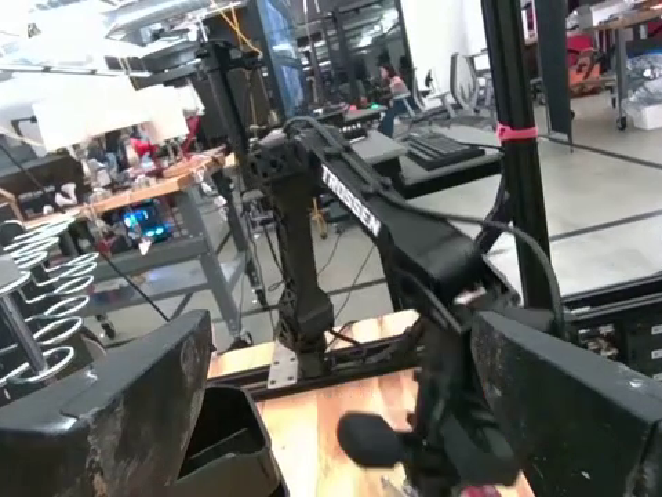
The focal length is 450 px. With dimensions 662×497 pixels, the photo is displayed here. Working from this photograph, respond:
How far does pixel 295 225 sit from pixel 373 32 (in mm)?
4901

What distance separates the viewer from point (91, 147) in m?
2.065

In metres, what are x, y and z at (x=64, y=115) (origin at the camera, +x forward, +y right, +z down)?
(1.849, -1.142, -0.569)

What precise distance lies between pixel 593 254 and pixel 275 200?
88.95 inches

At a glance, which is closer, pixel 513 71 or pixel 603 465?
pixel 603 465

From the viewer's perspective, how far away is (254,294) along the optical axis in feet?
9.391

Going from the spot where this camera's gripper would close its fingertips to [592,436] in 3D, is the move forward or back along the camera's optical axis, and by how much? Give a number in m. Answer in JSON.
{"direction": "back", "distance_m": 0.038}

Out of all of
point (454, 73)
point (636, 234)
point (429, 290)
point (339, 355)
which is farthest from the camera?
point (454, 73)

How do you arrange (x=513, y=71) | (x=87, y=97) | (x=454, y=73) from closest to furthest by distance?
(x=513, y=71) → (x=87, y=97) → (x=454, y=73)

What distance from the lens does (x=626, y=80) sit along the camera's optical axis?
411.8 centimetres

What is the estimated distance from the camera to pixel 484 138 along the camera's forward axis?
4.231 ft

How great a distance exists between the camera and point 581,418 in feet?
0.242

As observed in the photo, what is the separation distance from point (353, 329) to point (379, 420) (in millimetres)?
449

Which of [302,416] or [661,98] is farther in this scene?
[661,98]

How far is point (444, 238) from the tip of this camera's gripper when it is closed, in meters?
0.304

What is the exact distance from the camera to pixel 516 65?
1.824 ft

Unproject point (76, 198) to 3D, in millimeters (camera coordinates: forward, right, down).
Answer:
(2111, -1241, -245)

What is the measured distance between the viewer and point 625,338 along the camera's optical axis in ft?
2.247

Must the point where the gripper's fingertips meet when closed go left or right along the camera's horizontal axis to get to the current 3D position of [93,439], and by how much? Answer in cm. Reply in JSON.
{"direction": "left", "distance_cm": 3.5}

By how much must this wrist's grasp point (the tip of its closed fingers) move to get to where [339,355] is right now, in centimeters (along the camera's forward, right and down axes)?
(64.8, 0.9, 16.1)

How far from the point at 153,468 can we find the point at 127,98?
205.1cm

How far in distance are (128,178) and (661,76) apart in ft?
14.331

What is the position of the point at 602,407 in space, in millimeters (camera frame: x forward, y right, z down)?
(69, 41, 24)

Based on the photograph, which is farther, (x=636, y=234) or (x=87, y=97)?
(x=636, y=234)

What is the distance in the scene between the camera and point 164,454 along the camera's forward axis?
7.7 cm

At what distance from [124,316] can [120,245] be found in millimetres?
1252

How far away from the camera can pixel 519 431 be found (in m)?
0.090
